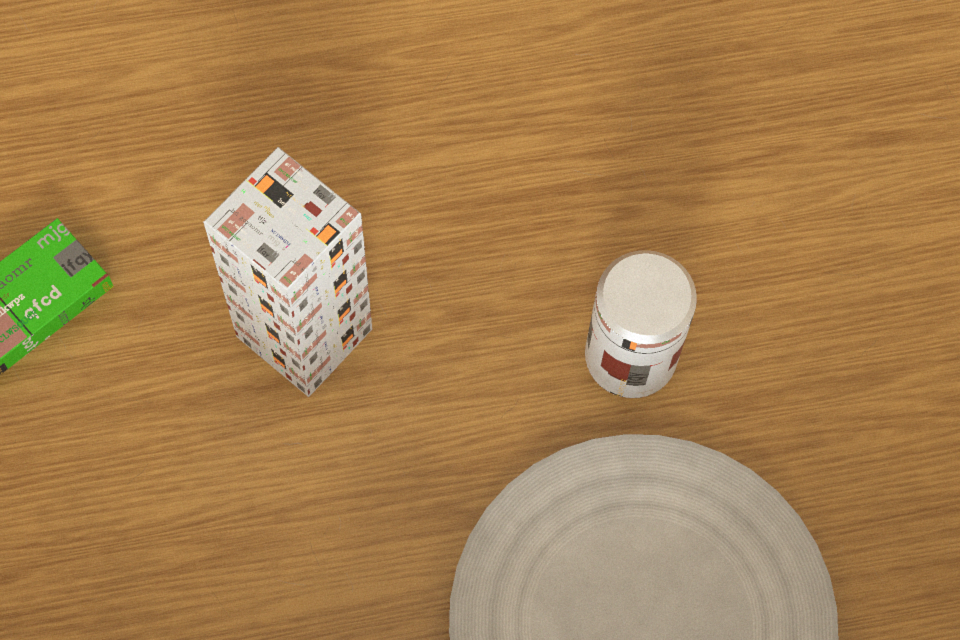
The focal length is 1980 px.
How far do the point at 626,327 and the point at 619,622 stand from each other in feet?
0.678

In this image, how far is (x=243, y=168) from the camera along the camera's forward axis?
1458 millimetres

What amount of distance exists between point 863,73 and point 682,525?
38.4 cm

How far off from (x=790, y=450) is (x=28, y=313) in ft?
1.787

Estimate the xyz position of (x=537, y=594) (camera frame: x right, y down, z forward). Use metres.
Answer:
(0.039, 0.187, 1.346)

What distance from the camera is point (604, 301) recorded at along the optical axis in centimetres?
129.5

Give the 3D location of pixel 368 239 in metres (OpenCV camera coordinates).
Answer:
(-0.081, -0.059, 1.440)

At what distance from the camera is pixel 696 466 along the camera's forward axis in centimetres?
136.7

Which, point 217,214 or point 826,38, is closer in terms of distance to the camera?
point 217,214

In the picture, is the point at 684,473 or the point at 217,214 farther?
the point at 684,473

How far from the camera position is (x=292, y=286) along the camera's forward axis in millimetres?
1205

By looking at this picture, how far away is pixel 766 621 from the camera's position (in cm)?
134.0

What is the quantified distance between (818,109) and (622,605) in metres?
0.410

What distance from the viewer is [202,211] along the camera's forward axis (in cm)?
144.5

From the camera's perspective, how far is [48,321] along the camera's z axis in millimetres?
1389

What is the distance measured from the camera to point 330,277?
125.5 centimetres

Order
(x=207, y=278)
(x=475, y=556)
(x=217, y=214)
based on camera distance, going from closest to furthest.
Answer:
(x=217, y=214), (x=475, y=556), (x=207, y=278)
